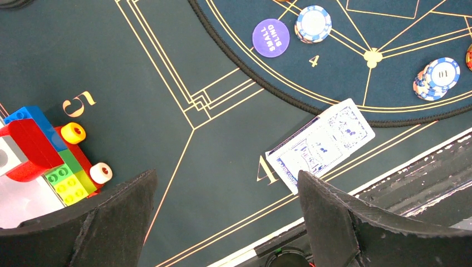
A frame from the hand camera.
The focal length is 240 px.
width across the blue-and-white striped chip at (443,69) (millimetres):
42
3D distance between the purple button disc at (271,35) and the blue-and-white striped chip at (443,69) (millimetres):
217
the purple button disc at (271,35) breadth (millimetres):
47
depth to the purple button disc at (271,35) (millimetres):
303
